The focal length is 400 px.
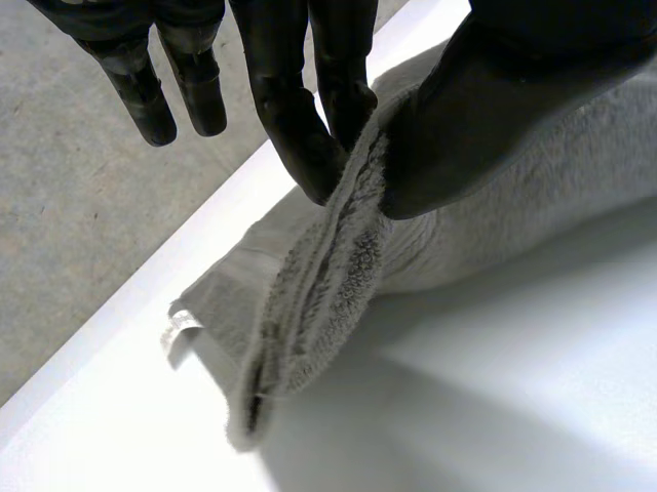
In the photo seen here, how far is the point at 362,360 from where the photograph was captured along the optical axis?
23.2 centimetres

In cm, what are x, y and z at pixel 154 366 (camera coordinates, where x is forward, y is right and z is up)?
(37.7, -16.4, -11.0)

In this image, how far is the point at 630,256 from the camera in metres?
0.184

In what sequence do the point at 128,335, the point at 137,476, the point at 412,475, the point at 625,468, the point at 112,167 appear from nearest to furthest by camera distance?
the point at 625,468
the point at 412,475
the point at 137,476
the point at 128,335
the point at 112,167

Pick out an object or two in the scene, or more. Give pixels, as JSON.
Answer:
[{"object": "small white label", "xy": [182, 322]}]

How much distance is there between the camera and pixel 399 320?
237 mm

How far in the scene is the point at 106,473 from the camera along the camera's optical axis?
30.6 centimetres

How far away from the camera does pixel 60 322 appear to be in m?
0.584

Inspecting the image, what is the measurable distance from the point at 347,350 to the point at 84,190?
20.56 inches

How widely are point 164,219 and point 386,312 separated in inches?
20.35

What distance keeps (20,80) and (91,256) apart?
25.0cm

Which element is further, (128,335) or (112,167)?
(112,167)

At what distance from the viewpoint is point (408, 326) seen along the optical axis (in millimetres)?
230

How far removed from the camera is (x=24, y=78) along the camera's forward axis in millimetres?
528

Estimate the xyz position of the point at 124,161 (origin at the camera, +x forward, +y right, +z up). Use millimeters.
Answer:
(612, -313, 135)

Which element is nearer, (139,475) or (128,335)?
(139,475)

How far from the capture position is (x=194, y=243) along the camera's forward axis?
56.5 centimetres

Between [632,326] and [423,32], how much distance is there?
25.97 inches
